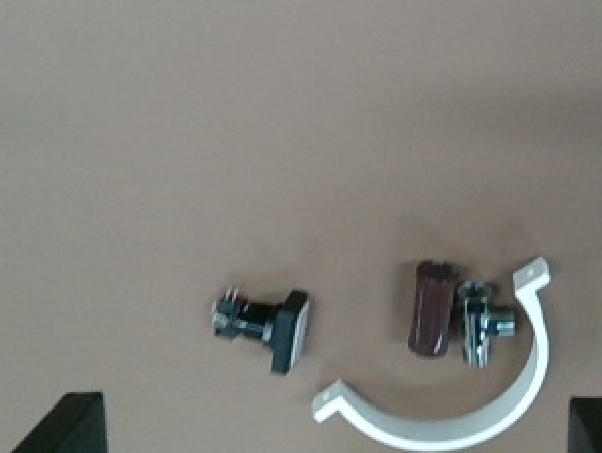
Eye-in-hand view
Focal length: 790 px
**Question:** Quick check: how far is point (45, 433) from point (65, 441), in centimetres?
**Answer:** 0.4 centimeters

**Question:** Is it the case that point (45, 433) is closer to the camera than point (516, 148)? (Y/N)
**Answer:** Y

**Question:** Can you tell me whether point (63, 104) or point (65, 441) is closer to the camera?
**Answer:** point (65, 441)

